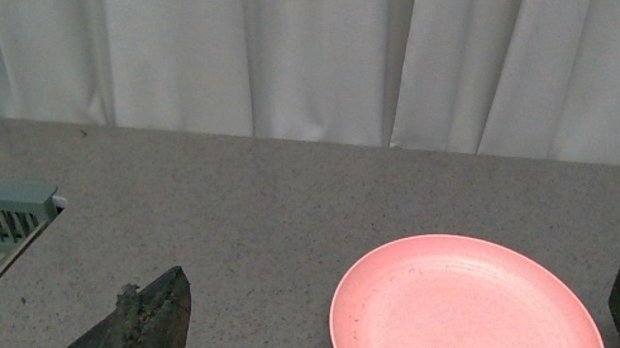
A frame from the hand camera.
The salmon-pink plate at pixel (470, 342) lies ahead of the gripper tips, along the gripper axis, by 232 millimeters.
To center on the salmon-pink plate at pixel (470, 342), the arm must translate right.
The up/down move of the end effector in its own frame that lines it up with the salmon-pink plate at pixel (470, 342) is 264 millimeters down.
